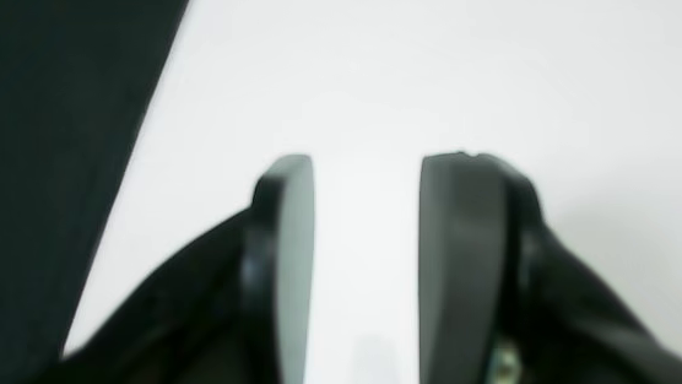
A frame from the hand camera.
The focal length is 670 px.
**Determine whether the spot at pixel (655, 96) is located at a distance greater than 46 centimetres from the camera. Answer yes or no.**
No

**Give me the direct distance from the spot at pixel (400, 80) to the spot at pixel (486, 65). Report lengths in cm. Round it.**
3 centimetres

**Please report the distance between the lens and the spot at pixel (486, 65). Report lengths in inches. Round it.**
8 inches

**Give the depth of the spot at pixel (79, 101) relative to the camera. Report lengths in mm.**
267 millimetres

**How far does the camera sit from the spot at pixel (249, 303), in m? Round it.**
0.09 metres

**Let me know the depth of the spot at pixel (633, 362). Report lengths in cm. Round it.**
7 centimetres

